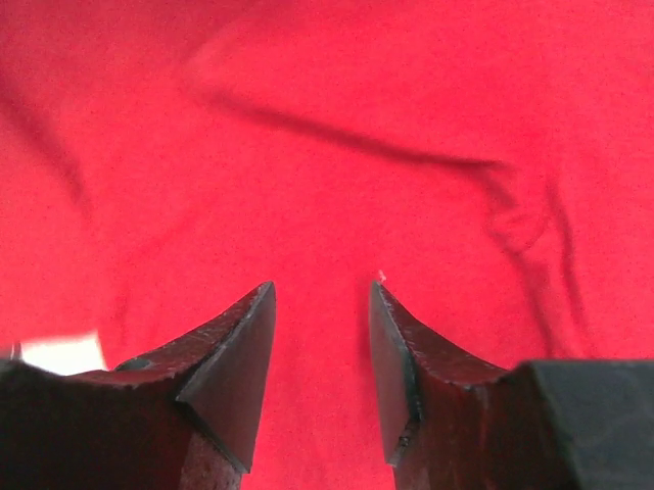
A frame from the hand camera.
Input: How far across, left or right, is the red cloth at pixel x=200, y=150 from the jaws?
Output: Left 7.3 cm.
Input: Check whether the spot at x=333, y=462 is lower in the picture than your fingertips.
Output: Yes.
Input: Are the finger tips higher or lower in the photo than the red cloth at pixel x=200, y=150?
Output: Lower.
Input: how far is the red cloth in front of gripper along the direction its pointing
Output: 10.8 cm.
